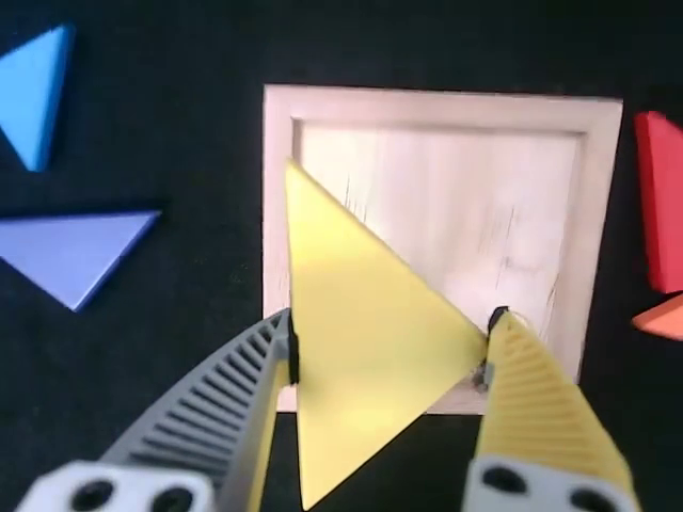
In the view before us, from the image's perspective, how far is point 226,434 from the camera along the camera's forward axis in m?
0.085

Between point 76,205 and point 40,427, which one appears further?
point 40,427

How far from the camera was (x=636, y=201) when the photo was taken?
17.1 centimetres

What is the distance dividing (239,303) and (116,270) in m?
0.045

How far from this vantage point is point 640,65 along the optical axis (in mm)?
160

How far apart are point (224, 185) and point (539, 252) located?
114mm

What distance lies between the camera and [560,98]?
16.1 centimetres

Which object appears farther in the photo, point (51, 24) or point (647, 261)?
point (647, 261)

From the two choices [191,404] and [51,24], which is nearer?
[191,404]

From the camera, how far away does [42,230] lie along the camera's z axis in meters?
0.160

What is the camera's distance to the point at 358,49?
0.157 metres

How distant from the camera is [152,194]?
0.167 meters

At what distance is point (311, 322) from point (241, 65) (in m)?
0.090

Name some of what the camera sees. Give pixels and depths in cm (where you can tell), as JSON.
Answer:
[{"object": "square wooden tray", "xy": [281, 117], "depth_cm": 15.9}, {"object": "blue triangle", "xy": [36, 95], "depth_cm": 15.2}, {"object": "violet-blue triangle", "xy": [75, 253], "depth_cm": 16.2}, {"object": "large yellow triangle", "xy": [363, 340]}]

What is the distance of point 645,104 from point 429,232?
0.083 metres

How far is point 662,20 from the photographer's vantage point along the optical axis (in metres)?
0.157

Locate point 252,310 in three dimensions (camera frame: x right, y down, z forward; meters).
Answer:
(-0.029, 0.022, 0.179)

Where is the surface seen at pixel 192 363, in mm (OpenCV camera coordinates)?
(-52, 43, 183)
